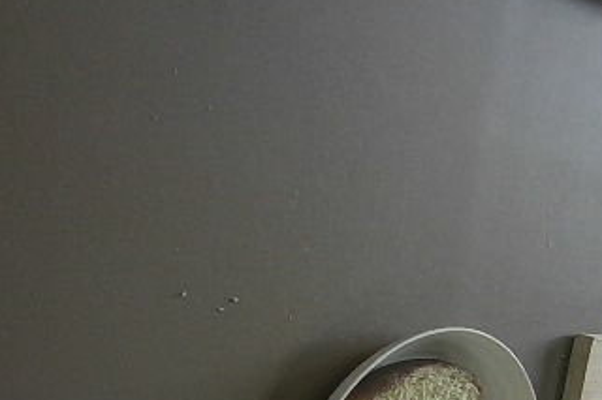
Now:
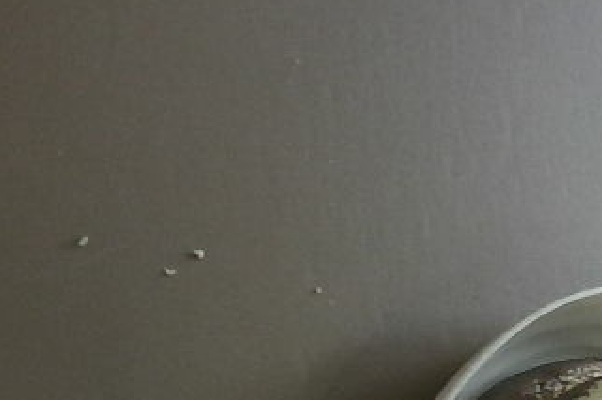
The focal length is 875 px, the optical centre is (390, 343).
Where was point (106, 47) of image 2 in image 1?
[199, 215]
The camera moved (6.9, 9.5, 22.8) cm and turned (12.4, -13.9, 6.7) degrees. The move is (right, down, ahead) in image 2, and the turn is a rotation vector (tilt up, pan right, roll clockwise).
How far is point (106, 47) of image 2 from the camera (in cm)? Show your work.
Match in image 1: (199, 215)
Lens distortion: small
With the camera's turn undone = (199, 215) rotated by (-12.4, 13.9, -6.7) degrees = (413, 417)
Shift in y = 417 − 47 = 370 px
Pixels from centre = 417 − 343 = 74 px
Depth = (focal length × move down − pixels from centre × move ahead) ÷ shift = (875 × 9.5 − 74 × 22.8) ÷ 370 = (8312.5 − 1687.2) ÷ 370 = 6625.3 ÷ 370 = 17.9 cm
